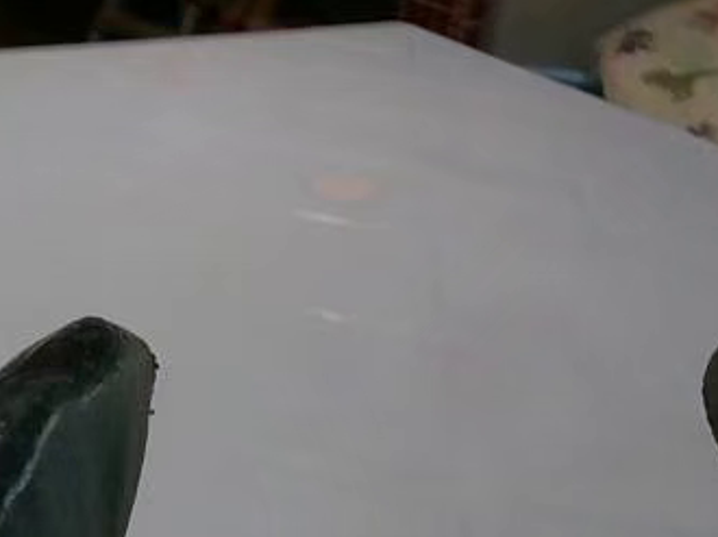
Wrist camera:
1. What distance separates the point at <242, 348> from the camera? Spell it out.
Thirty-eight centimetres.
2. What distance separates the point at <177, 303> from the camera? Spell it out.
Forty-one centimetres.
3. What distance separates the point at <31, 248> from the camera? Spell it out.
Forty-five centimetres.
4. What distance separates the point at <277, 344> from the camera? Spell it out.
Thirty-nine centimetres.
